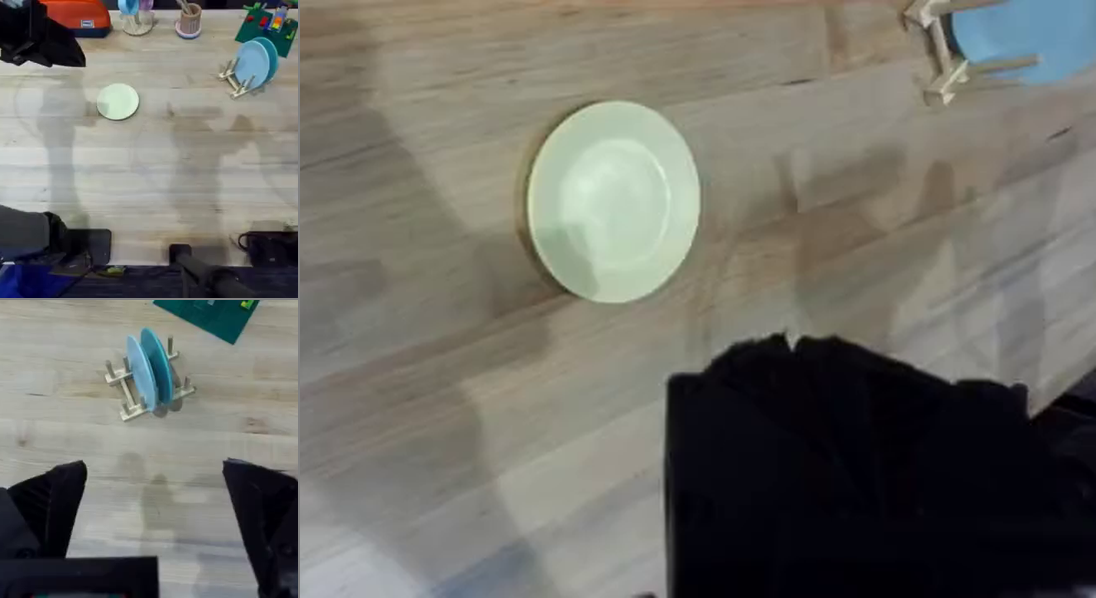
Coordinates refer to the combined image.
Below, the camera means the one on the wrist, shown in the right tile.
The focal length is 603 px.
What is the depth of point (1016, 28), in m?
0.461
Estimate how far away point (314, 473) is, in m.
0.291
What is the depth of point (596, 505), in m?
0.392
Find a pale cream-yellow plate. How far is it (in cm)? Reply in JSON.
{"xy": [614, 202], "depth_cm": 35.1}
